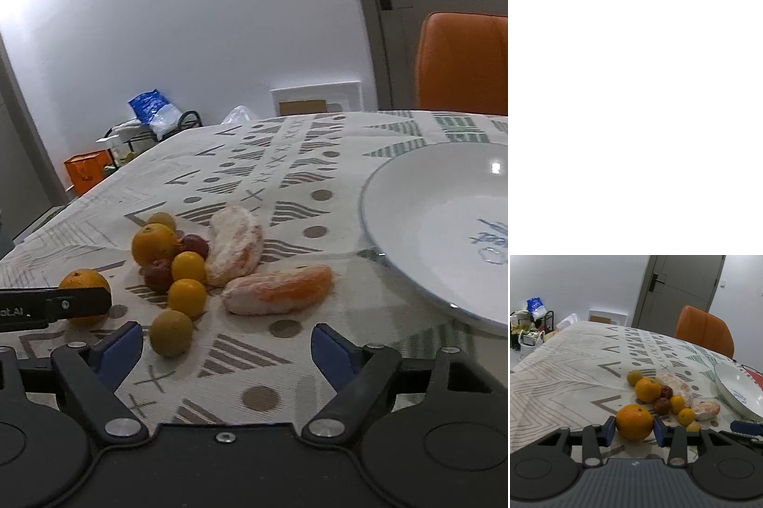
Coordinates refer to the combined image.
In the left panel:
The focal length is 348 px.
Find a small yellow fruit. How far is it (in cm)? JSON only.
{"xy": [171, 332], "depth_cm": 19.1}
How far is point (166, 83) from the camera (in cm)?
189.3
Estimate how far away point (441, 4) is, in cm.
102.7
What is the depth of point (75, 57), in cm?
201.6
